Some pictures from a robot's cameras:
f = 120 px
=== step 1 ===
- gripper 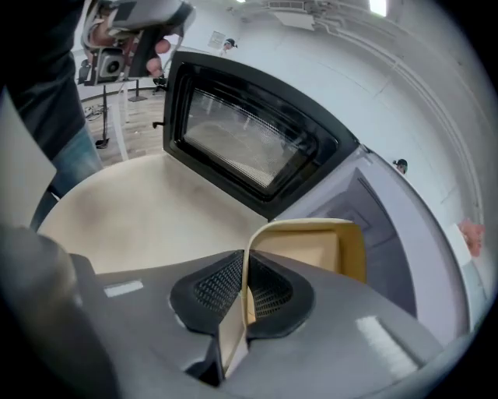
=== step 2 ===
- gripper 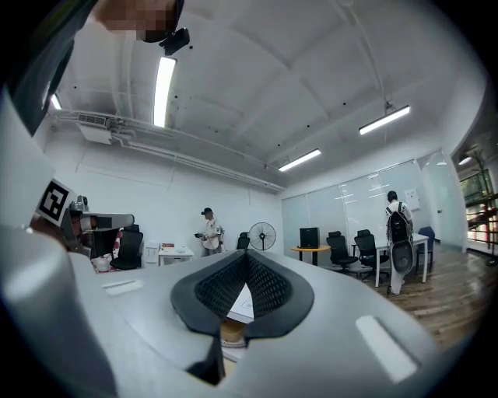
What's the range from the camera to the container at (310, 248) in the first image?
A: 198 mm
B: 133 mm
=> B
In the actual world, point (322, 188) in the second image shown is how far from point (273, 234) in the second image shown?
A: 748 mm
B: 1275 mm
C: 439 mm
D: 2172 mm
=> D
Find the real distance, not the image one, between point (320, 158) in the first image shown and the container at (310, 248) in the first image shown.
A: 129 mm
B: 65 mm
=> A
